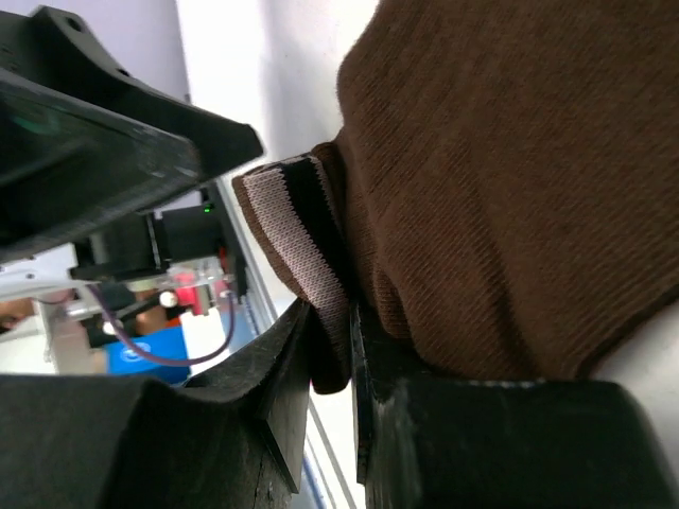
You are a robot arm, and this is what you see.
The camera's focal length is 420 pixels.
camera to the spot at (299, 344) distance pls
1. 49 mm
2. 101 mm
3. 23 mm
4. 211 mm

2

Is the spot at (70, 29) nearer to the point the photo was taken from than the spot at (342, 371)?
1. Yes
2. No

2

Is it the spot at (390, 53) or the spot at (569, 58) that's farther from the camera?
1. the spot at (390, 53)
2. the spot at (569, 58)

1

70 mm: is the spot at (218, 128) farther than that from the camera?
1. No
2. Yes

2

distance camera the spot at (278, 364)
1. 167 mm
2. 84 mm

2

